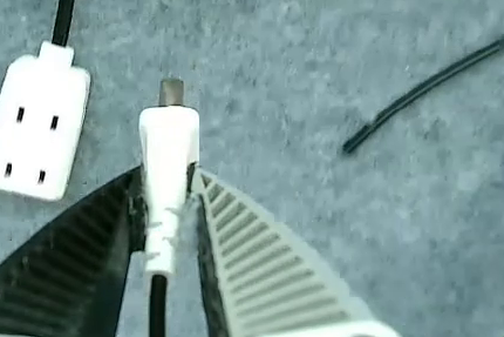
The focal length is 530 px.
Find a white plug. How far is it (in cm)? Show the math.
Position in the image: (38, 120)
Opposite edges: (22, 194), (54, 46)
Size in pixels = sqrt((54 - 22)**2 + (194 - 46)**2) = 151 px
Actual size ~ 5.4 cm
Distance = focal length * actual size / size in pixels = 530 * 5.4 / 151 = 19.0 cm
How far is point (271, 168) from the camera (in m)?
0.21
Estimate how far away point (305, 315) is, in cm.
8.3
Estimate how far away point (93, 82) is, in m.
0.20
